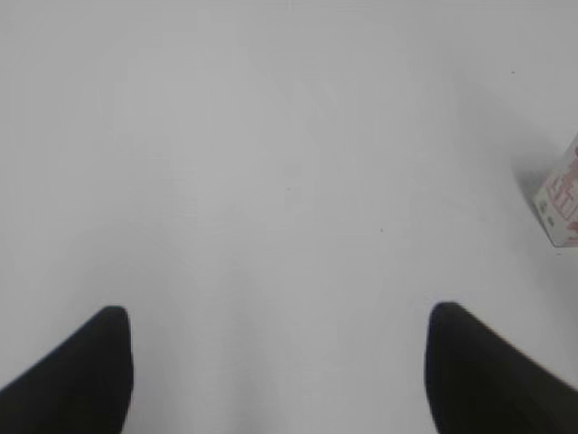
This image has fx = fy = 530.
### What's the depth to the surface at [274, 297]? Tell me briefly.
16 in.

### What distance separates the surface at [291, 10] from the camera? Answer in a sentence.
It's 26 in away.

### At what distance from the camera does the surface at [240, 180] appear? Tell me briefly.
Maybe 18 in.

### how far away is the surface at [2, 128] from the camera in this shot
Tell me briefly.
19 in, roughly.

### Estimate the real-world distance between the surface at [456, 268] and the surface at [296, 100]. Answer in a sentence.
It's about 9 in.

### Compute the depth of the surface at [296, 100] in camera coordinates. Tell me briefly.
About 21 in.

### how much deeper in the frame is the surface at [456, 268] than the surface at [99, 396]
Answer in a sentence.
That's about 13 in.

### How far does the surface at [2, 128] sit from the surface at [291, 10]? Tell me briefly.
Estimated: 14 in.

